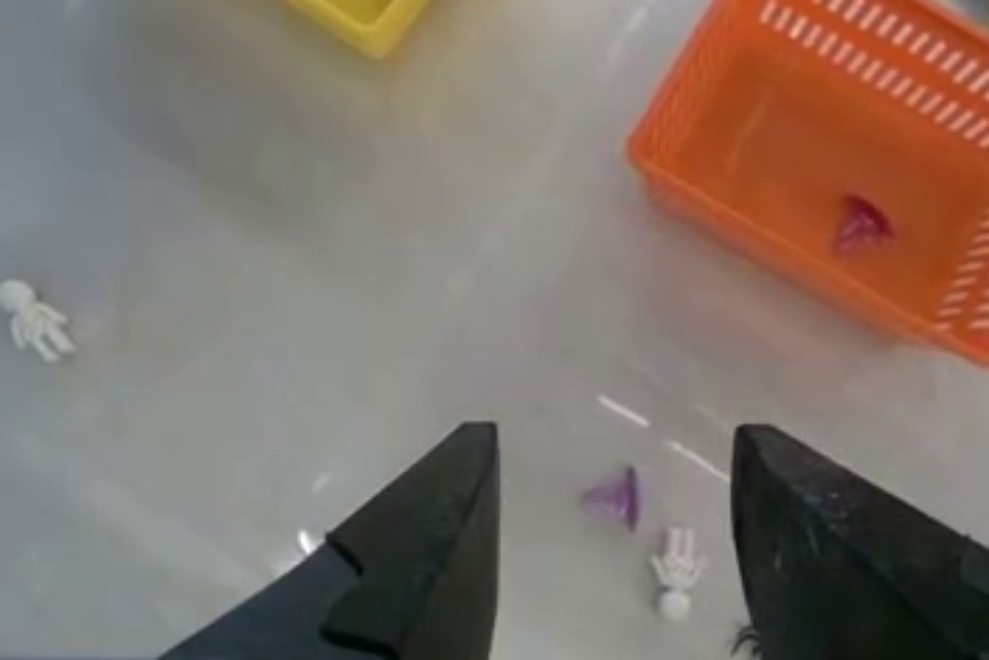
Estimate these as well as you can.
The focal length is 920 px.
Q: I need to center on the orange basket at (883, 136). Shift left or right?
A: right
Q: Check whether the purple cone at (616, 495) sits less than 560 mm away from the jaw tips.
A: yep
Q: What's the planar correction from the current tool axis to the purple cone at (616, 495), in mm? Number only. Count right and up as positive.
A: (15, -132)
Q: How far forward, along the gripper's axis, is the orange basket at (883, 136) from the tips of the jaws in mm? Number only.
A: 291
